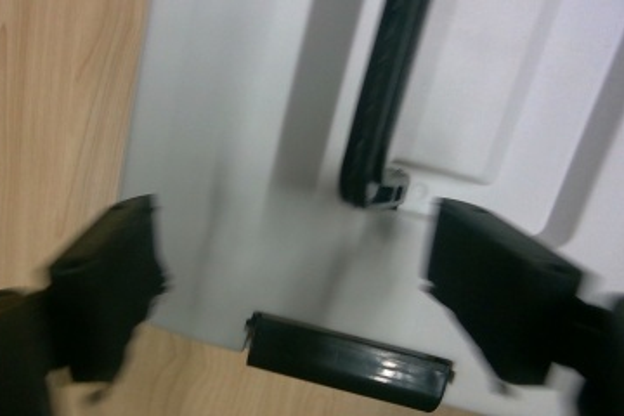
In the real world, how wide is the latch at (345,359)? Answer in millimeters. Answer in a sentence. The width of the latch at (345,359) is 19 mm.
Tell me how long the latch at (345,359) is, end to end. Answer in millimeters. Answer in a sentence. The real-world length of the latch at (345,359) comes to approximately 69 mm.
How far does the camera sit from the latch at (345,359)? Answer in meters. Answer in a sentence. The z-distance from the camera to the latch at (345,359) is 0.126 m.
